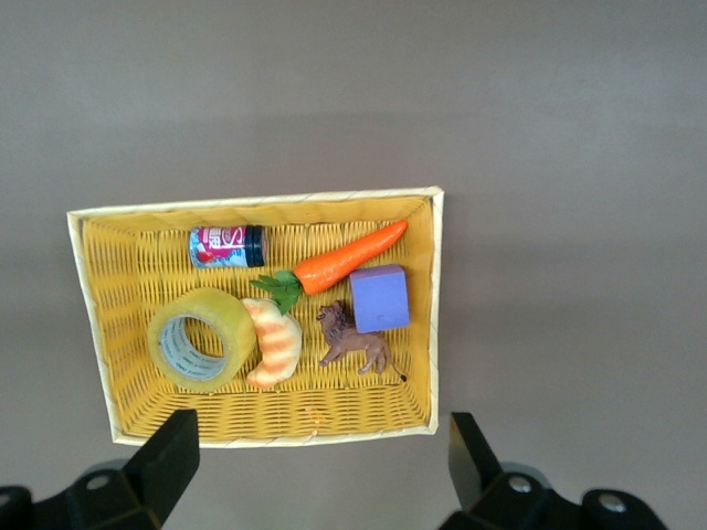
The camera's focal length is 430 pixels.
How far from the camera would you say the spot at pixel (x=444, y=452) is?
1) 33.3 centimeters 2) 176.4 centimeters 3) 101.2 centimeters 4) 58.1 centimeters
4) 58.1 centimeters
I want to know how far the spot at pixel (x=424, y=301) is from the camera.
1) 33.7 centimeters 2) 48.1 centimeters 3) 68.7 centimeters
2) 48.1 centimeters
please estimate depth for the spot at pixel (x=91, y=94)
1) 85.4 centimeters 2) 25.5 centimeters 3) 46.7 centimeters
3) 46.7 centimeters
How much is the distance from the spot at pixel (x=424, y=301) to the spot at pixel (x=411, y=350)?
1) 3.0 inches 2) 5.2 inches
1) 3.0 inches
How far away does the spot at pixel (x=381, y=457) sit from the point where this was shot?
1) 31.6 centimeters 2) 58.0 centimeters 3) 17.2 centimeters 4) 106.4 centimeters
2) 58.0 centimeters
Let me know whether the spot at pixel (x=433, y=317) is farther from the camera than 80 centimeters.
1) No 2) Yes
1) No
